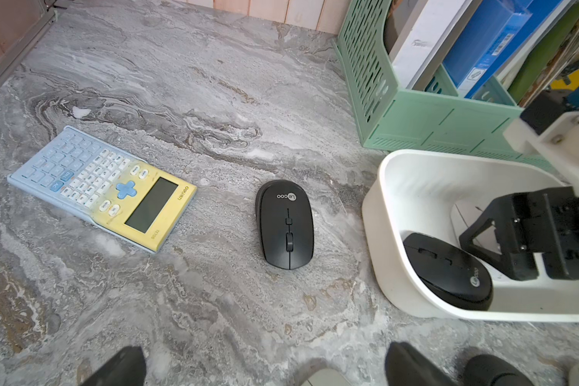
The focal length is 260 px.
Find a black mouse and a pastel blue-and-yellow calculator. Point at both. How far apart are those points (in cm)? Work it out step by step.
Black mouse: at (283, 203), depth ~ 26.5 cm
Pastel blue-and-yellow calculator: at (81, 173), depth ~ 25.9 cm
Offset across the image ~ 20.5 cm
Depth offset = 26.5 - 25.9 = 0.6 cm
Total distance = sqrt(offset across the image**2 + depth offset**2) = sqrt(20.5**2 + 0.6**2) = 20.5 cm
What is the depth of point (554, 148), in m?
0.204
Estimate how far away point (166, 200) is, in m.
0.262
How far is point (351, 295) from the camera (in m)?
0.260
